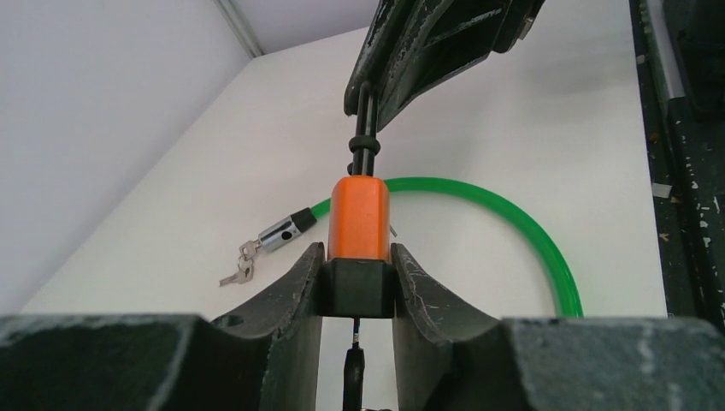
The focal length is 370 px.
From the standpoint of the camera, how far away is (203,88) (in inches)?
29.60

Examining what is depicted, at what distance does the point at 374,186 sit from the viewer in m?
0.114

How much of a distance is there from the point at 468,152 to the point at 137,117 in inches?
22.90

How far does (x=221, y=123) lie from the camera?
0.655m

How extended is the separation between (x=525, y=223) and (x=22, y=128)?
2.128ft

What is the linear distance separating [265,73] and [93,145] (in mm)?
329

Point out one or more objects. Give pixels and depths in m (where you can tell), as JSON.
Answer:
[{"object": "orange lock", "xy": [359, 215], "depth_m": 0.111}, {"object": "green cable", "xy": [513, 215]}]

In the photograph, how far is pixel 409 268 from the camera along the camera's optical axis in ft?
0.366

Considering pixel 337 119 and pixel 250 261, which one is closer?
pixel 250 261

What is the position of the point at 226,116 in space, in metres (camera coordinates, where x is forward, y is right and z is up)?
(0.666, -0.251, 0.164)

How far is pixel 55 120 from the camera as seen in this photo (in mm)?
537

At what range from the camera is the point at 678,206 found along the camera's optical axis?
254 millimetres

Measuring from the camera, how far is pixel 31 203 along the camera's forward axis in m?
0.514

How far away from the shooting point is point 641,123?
11.85 inches

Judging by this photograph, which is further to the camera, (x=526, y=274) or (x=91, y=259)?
(x=91, y=259)

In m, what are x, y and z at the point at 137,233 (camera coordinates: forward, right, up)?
(0.511, -0.319, -0.038)

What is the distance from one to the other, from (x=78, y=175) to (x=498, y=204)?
2.015ft

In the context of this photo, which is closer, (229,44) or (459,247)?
(459,247)
